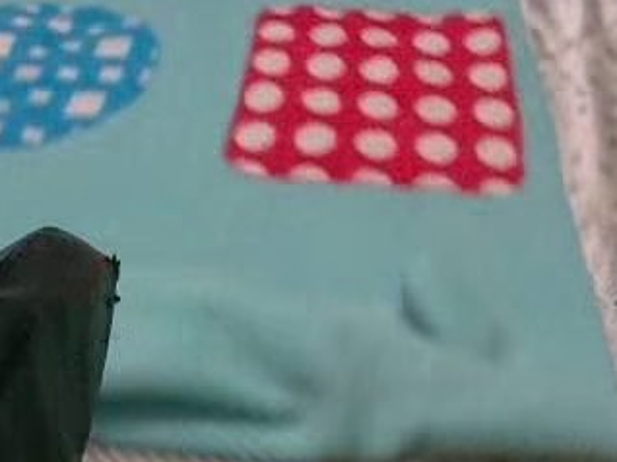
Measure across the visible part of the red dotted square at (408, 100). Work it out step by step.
Real size ~ 13.4 cm
Edges: (241, 94), (516, 104)
Size in pixels = sqrt((516 - 241)**2 + (104 - 94)**2) = 275 px
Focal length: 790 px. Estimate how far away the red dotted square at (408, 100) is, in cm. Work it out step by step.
Distance = focal length * real size / size in pixels = 790 * 13.4 / 275 = 38.5 cm
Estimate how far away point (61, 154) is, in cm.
34.8
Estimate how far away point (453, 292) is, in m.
0.29
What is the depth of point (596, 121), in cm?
38.4
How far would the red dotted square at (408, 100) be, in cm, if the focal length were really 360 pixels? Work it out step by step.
Distance = focal length * real size / size in pixels = 360 * 13.4 / 275 = 17.5 cm
